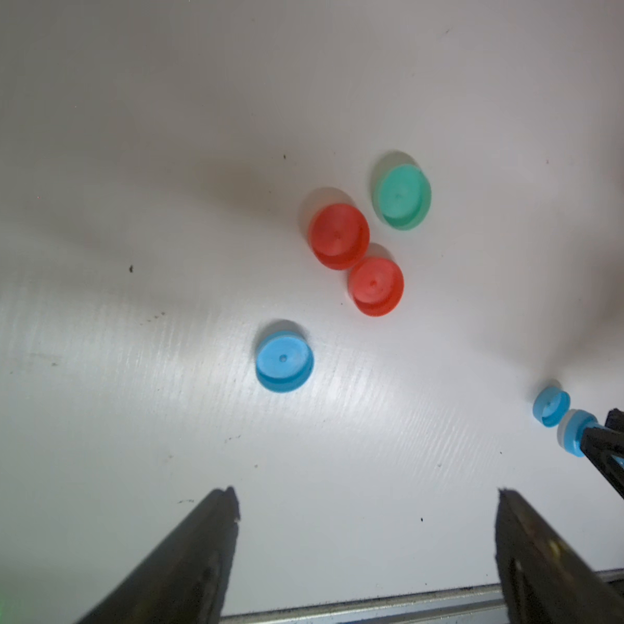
### Is the blue cap near x=284, y=361 too wide relative to a 0.05 meters gripper opening? Answer yes or no.
no

### What should the robot do to move the blue cap near x=284, y=361 to where the green cap near x=402, y=197 is? Give the distances along the camera's left/right, up/down and forward/back. Round it.
0.05 meters to the right, 0.07 meters up, 0.00 meters back

### Do you think the green cap near x=402, y=197 is narrow enough for the gripper fingers if they open to 0.06 meters? Answer yes or no.
yes

